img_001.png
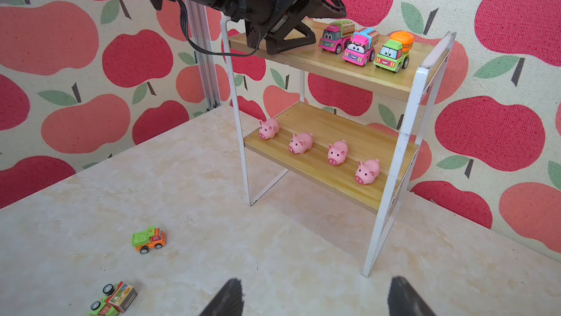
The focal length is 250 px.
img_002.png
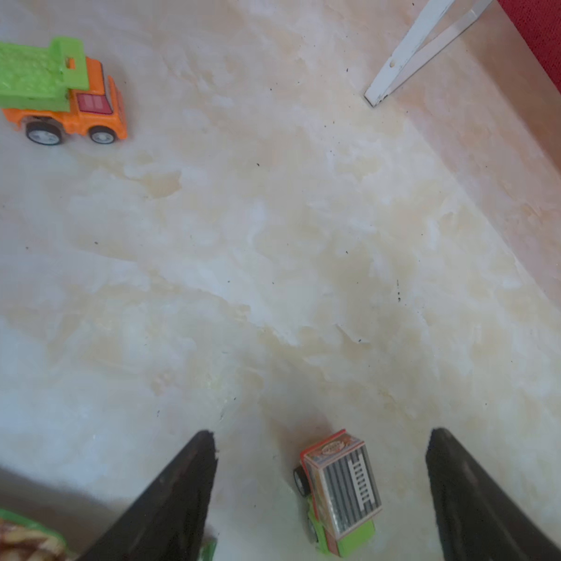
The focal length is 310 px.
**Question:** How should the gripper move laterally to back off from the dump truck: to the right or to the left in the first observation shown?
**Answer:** left

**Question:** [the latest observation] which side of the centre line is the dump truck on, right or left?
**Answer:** left

